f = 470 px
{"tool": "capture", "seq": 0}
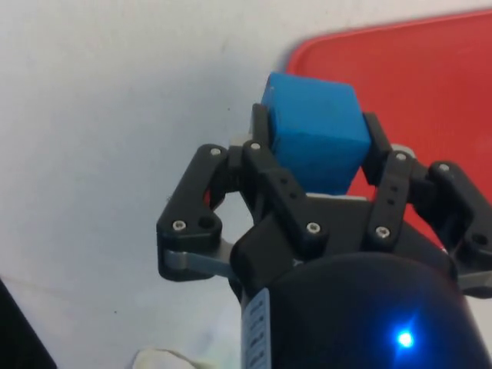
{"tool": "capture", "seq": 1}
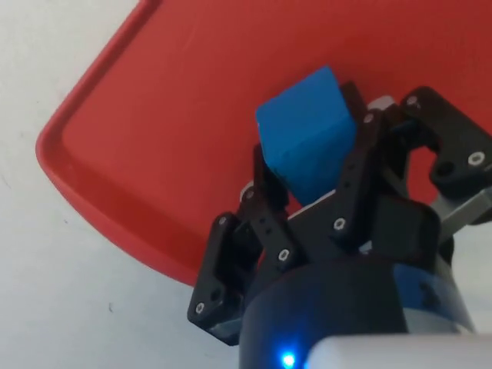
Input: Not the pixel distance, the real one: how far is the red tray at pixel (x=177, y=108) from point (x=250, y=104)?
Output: 5.0 cm
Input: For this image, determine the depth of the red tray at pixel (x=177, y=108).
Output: 32.1 cm
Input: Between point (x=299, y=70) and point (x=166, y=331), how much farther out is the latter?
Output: 20.2 cm
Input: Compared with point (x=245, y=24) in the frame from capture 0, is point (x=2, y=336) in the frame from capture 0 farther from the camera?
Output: Yes
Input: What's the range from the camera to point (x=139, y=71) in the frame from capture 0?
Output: 39.7 cm
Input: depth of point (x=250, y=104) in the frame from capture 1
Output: 31.7 cm
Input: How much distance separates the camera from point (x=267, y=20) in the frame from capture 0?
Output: 36.9 cm
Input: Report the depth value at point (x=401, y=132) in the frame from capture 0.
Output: 43.2 cm
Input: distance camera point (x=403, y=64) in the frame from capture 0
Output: 39.1 cm
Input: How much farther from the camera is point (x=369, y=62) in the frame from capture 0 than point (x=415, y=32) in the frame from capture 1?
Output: 11.0 cm
